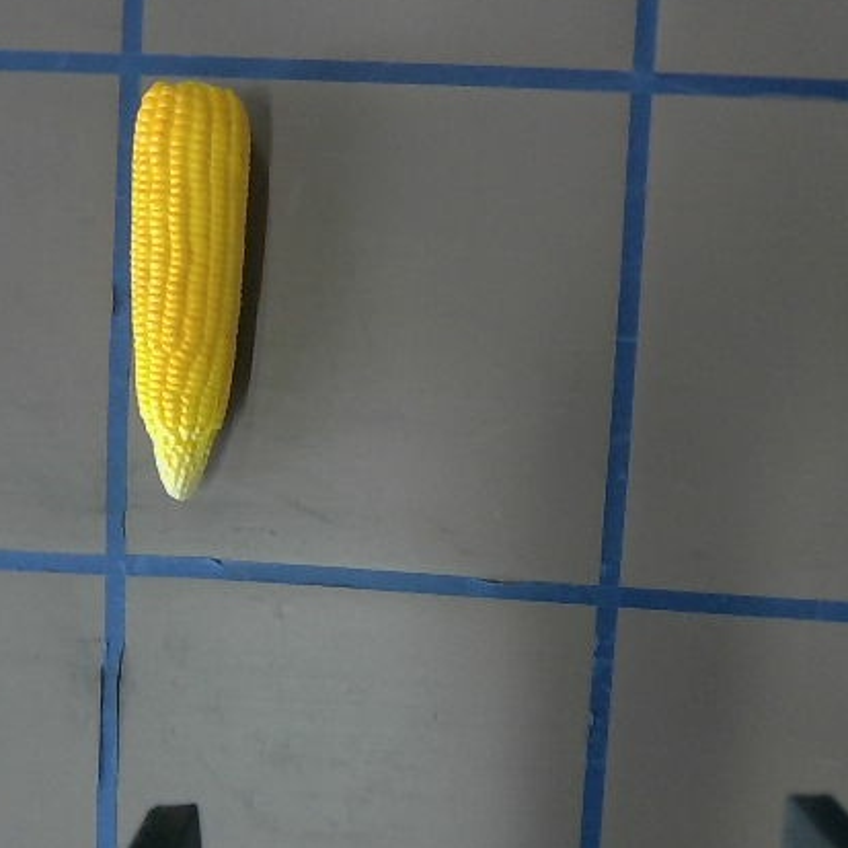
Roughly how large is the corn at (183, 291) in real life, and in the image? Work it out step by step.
Actual size ≈ 18.1 cm
Edge pixels: (173, 495), (195, 83)
Size in the image = √((195 - 173)² + (495 - 83)²) = 413 px
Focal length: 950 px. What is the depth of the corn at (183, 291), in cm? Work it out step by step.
Distance = focal length · actual size / size in the image = 950 · 18.1 / 413 = 41.6 cm
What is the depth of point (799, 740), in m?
0.452
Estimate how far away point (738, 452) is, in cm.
44.3
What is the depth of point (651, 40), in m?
0.432
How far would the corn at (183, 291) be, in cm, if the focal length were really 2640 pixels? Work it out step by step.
Distance = focal length · actual size / size in the image = 2640 · 18.1 / 413 = 115.7 cm
